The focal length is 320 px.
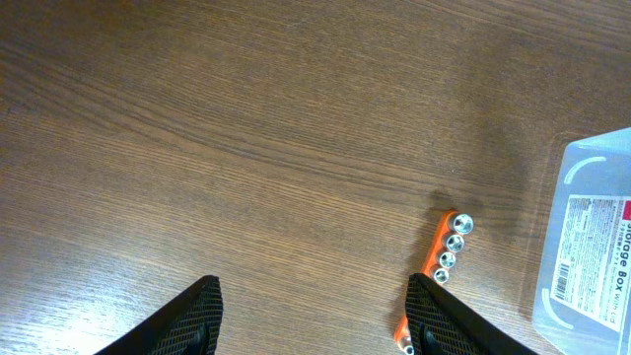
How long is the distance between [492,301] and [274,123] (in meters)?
0.237

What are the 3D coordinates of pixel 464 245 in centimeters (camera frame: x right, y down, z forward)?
(12.5, 5.6, 26.9)

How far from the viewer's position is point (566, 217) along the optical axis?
24.0cm

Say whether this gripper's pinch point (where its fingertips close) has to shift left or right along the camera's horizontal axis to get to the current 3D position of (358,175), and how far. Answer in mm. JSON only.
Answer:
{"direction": "right", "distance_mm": 36}

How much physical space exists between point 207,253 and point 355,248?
0.409 feet

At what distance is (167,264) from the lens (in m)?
0.269

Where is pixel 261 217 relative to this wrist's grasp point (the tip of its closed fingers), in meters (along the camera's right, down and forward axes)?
(-0.045, -0.001, 0.175)

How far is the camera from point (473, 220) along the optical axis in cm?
27.0

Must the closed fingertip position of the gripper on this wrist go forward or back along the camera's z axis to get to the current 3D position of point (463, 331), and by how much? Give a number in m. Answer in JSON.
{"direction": "back", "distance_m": 0.034}

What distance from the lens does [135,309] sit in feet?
0.881

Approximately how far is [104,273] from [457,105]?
33.3 cm

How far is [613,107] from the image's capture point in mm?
271

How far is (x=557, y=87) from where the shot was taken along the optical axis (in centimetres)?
27.2

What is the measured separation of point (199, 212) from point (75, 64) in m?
0.168

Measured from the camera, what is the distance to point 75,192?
0.271 m

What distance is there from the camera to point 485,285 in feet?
0.880

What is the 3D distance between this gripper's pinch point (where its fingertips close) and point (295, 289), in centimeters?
18.4

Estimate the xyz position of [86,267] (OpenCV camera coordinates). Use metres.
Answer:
(-0.196, 0.076, 0.269)

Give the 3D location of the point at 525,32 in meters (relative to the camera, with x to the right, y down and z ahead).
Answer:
(0.181, -0.126, 0.273)

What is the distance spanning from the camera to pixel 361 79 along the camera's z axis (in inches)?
10.74

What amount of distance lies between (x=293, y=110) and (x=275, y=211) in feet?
0.283

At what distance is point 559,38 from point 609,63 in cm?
4.8
